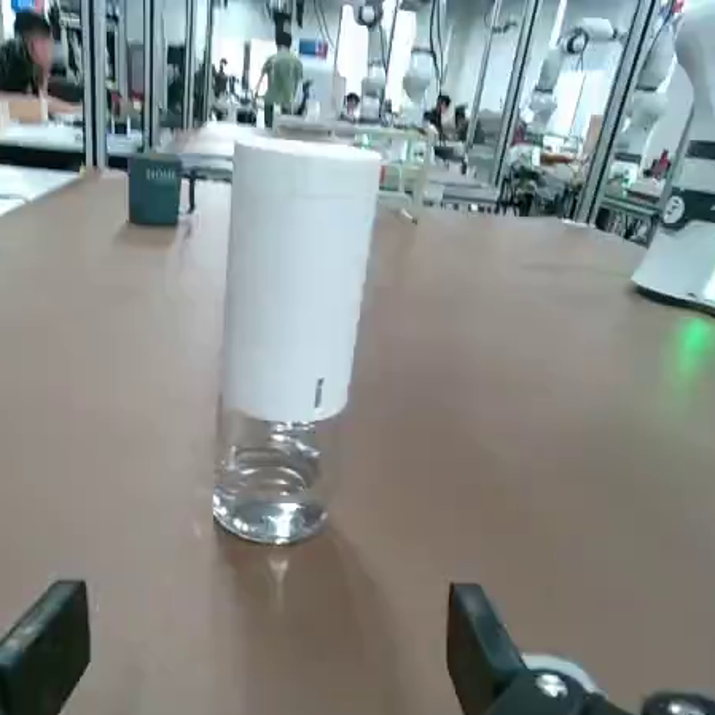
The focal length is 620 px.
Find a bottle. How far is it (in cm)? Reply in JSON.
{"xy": [304, 198], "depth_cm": 23.3}
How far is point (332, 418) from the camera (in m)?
0.287
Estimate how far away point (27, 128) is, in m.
2.287
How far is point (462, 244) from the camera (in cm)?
107.7
